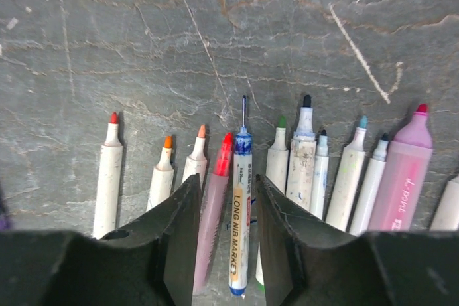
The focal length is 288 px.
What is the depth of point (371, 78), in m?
0.173
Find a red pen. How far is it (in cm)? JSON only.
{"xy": [220, 160], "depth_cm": 17.1}
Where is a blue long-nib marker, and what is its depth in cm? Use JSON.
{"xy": [241, 187], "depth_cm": 17.3}
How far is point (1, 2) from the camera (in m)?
0.169
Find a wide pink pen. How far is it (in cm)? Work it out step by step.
Position in the image: (402, 180)
Edge pixels: (386, 164), (425, 174)
Span in the image = sqrt((425 - 386)^2 + (174 - 164)^2) = 40 px
Actual span ≈ 2.2 cm
Depth = focal length * actual span / span in the image = 288 * 2.2 / 40 = 15.8 cm
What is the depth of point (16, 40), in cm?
17.2
